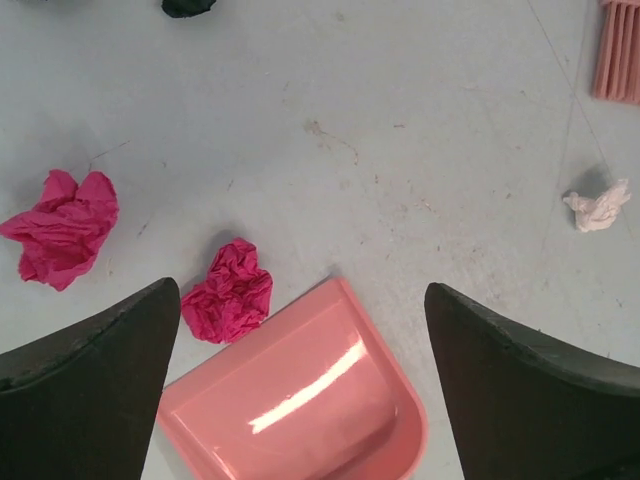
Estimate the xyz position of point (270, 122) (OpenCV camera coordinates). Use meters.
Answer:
(-0.031, -0.073, 0.267)

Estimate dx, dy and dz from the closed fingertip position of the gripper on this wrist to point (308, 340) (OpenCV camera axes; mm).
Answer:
(-1, 47, 132)

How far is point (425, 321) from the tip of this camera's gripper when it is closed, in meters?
0.043

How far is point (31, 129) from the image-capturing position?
24.5 cm

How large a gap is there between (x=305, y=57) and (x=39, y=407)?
0.812 ft

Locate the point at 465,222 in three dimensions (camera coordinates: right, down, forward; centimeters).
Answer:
(9.8, -1.2, 29.3)

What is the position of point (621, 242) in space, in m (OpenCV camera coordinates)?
(0.216, 0.002, 0.314)

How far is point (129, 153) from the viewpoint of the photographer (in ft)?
0.836

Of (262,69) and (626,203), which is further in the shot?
(626,203)

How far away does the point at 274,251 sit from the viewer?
27.4 cm

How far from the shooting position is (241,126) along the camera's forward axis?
0.868 feet

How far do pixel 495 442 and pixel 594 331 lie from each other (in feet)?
0.914

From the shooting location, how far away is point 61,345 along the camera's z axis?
86 mm

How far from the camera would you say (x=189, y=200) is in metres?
0.263

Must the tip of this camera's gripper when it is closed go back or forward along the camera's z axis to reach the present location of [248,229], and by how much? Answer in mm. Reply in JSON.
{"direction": "forward", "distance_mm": 121}

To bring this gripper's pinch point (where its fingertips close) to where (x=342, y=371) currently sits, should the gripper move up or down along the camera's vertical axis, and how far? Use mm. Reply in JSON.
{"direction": "down", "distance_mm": 69}

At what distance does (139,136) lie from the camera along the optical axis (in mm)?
255

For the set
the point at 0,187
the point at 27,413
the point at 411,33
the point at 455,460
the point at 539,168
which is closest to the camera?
the point at 27,413

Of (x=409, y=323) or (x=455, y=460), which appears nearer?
(x=455, y=460)

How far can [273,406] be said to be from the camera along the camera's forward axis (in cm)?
28.0

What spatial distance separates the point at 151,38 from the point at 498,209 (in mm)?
247

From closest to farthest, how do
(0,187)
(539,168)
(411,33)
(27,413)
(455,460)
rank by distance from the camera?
(27,413)
(455,460)
(0,187)
(411,33)
(539,168)

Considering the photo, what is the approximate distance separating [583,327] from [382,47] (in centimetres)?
24.2

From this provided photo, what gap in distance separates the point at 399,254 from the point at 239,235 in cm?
10.6

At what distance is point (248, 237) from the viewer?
10.64 inches

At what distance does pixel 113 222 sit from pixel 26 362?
0.178 metres

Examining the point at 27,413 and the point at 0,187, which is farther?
the point at 0,187
